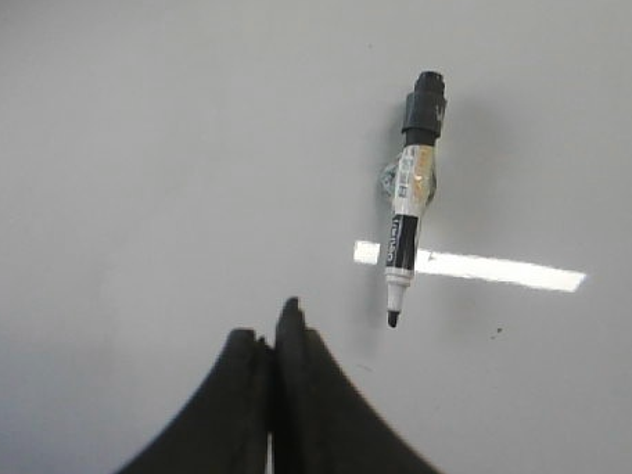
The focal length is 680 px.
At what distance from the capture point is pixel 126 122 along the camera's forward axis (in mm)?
373

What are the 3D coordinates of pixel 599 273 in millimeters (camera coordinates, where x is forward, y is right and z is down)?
(374, 150, 19)

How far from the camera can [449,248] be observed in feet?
1.226

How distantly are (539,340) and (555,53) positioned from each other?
0.158 meters

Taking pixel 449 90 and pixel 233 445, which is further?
pixel 449 90

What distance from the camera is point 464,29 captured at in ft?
1.263

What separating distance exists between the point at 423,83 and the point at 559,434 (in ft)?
0.642

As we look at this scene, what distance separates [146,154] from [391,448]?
0.314 meters

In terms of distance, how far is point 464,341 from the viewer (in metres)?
0.370

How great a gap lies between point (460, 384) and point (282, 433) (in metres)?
0.276

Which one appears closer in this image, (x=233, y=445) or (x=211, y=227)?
(x=233, y=445)

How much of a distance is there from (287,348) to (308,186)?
0.864 feet

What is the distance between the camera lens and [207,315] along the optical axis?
367 mm

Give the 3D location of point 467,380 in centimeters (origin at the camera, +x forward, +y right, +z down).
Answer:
(36.8, 8.0, 7.6)

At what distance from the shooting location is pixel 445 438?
1.199 ft

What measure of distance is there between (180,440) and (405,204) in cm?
27.7

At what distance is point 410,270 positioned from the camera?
0.346 meters

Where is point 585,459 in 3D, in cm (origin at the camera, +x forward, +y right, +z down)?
(36.6, 13.9, 11.5)

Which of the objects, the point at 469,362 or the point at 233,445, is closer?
the point at 233,445

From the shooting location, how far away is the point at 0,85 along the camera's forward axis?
371 mm

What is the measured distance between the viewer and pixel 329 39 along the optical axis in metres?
0.382
